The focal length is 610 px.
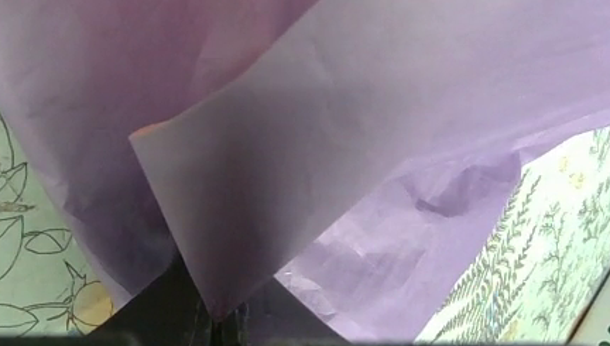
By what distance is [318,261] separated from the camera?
16.6cm

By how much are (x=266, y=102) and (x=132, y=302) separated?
46 mm

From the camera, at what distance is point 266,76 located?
4.51 inches

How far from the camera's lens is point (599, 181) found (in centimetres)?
40.9

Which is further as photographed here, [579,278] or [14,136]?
[579,278]

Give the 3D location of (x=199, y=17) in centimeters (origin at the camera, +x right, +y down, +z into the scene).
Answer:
(-2.2, -3.2, 12.3)

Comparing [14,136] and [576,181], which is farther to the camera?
[576,181]

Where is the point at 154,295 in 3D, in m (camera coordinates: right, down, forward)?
(-0.023, 0.019, 0.093)

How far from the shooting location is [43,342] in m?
0.03

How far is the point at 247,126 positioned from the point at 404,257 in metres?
0.10

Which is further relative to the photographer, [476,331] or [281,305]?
[476,331]

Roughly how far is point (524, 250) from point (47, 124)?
297mm

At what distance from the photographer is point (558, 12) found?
153 millimetres

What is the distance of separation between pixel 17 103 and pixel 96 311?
0.181 ft

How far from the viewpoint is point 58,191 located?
0.11 metres

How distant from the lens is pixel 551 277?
0.41m

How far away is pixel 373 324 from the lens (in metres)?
0.19

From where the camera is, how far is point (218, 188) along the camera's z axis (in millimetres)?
110

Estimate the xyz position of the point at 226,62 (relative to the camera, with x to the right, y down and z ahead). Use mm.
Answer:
(-17, -24, 130)

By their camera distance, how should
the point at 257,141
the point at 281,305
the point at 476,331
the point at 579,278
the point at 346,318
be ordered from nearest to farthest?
the point at 281,305, the point at 257,141, the point at 346,318, the point at 476,331, the point at 579,278

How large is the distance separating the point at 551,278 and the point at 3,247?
371mm

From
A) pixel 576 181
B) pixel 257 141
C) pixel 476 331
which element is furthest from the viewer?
pixel 576 181
